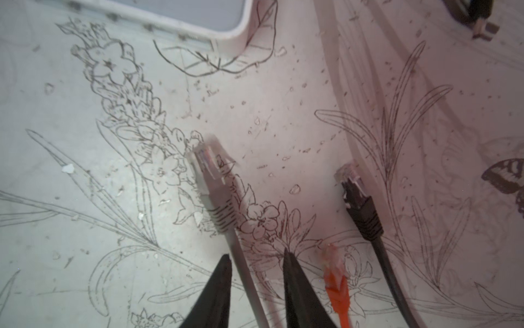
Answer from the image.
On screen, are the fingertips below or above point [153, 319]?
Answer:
above
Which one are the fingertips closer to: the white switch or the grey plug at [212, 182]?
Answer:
grey plug
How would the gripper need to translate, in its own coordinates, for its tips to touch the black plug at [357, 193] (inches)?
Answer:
2.2 to the right, 1.0 up, 0.8 forward
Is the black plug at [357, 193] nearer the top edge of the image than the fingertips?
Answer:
yes
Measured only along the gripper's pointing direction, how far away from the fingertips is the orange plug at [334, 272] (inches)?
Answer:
0.5
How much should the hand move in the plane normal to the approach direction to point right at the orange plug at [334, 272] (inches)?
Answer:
2.0 to the right, 1.0 down
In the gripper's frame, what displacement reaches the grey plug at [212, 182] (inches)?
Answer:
0.9 to the left, 1.4 up, 0.7 forward
